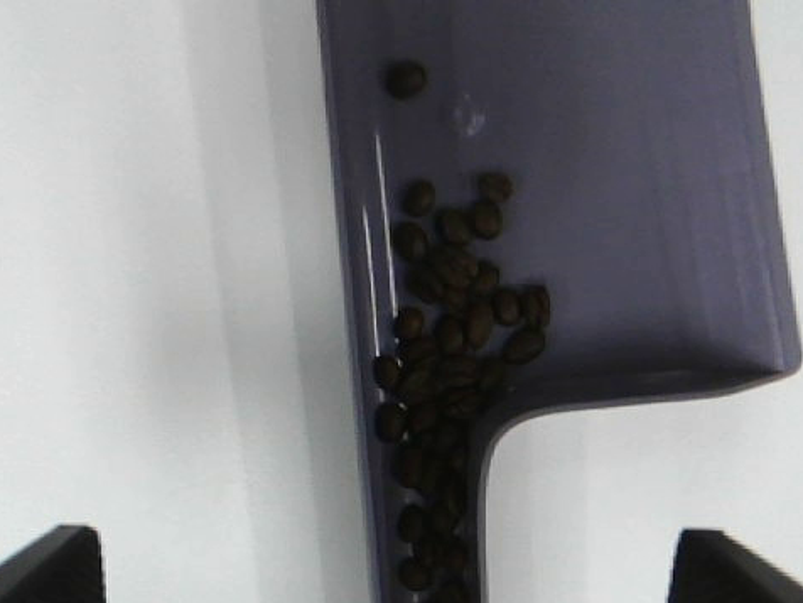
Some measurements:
The coffee bean at x=446, y=362 — left of the gripper or not?
=> no
Please report the distance between the lens and the coffee bean at x=446, y=362. (in centimeters) Just the number.
=> 24
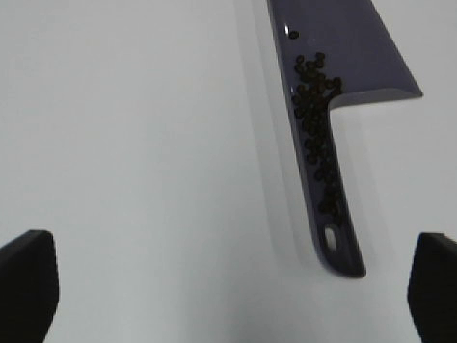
The coffee beans — left of the gripper or not?
=> no
Please report the distance between the lens and the coffee beans. (in centimeters) Just the number.
=> 39
